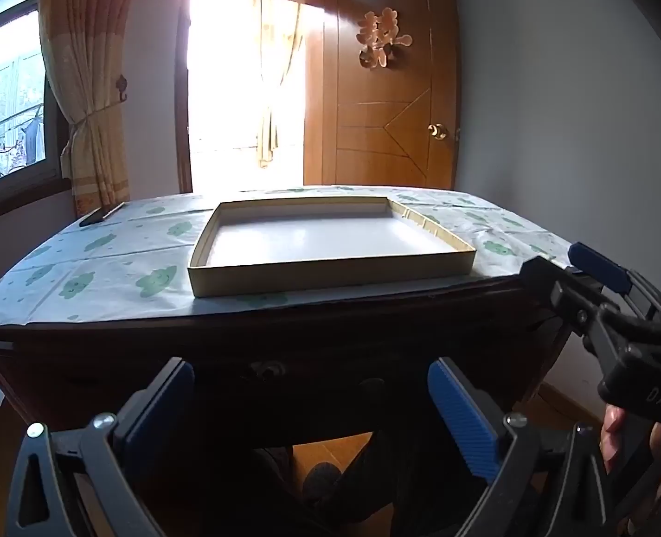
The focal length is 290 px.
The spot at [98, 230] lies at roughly 0.391 meters from the camera.
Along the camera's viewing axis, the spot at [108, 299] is 0.206 meters out.
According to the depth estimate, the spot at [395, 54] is 0.887 meters from the camera.
